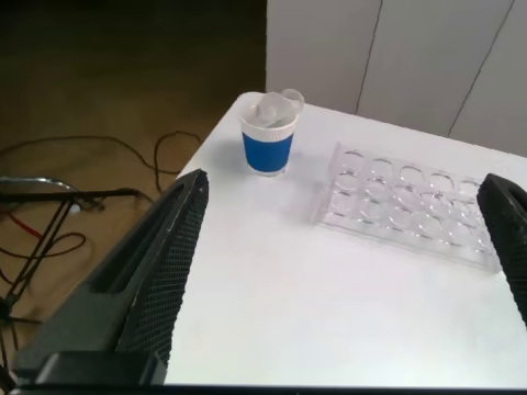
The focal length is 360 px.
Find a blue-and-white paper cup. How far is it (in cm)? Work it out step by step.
Position in the image: (266, 140)
Edge pixels: (243, 137), (290, 147)
Span in pixels = sqrt((290 - 243)^2 + (147 - 137)^2) = 48 px
True span: about 6.2 cm
Distance from the camera = focal length * true span / span in pixels = 360 * 6.2 / 48 = 46.5 cm
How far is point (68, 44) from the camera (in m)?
2.134
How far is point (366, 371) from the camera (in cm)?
34.1
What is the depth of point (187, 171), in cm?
49.7
